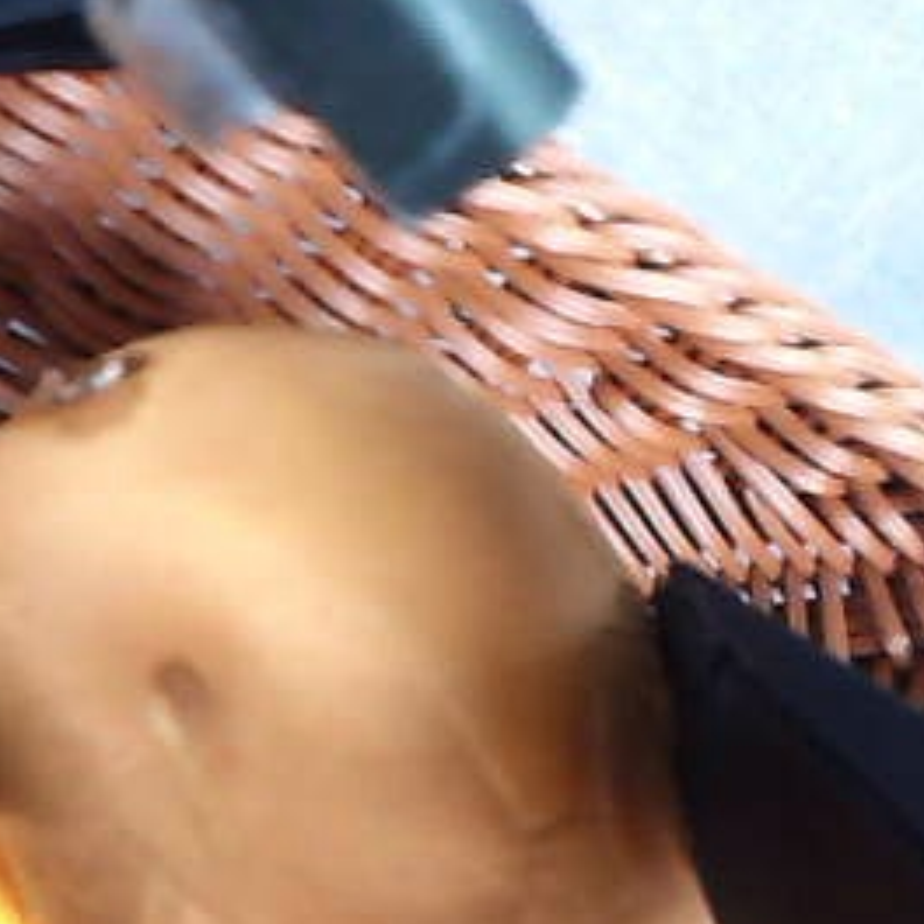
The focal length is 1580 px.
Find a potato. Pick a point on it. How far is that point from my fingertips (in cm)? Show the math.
Where the fingertips would meet: at (301, 621), depth ≈ 13.3 cm
Potato: at (313, 736), depth ≈ 11.3 cm
Ahead = object depth - fingertip depth = 11.3 - 13.3 = -2.0 cm
Right of the fingertips ≈ 0.1 cm
Down from the fingertips ≈ 0.4 cm
Total distance = √(ahead² + right² + down²) = √((-2.0)² + 0.1² + 0.4²) = 2.0 cm
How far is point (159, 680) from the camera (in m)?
0.116
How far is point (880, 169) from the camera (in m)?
0.351
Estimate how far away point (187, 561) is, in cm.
11.4
